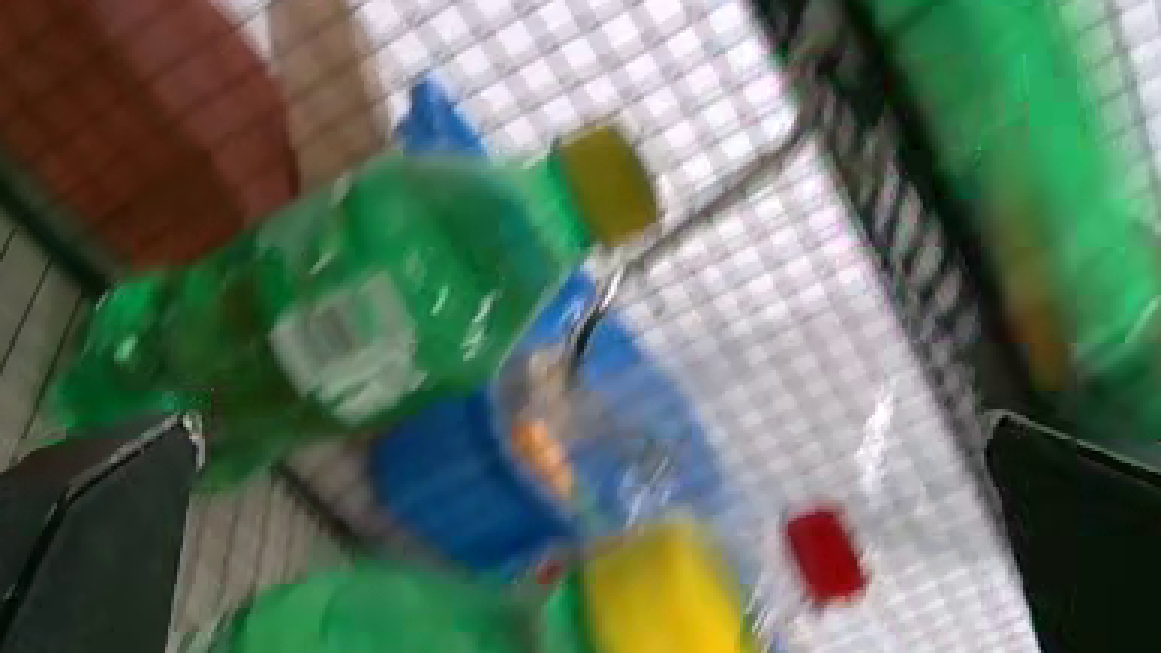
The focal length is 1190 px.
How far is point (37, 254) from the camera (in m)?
0.329
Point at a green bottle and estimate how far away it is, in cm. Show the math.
Location: (374, 299)
Endpoints: (306, 193), (408, 408)
Size in the image = sqrt((408 - 306)^2 + (408 - 193)^2) = 238 px
Real size ≈ 5.7 cm
Depth = focal length * real size / size in the image = 1190 * 5.7 / 238 = 28.5 cm
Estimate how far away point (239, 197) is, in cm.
34.6
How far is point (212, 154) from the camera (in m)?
0.339
